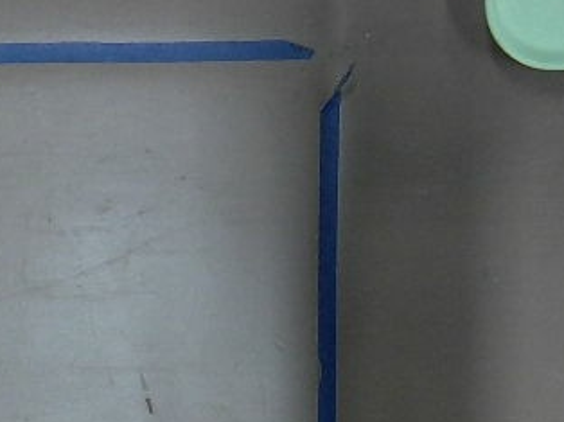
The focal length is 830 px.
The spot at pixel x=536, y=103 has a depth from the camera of 0.45 m.
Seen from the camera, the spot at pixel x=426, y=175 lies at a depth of 0.45 m.
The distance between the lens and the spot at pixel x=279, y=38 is 0.44 m.
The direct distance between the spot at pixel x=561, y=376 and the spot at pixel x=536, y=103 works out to 0.16 m.
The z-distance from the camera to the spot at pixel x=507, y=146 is 0.45 m.
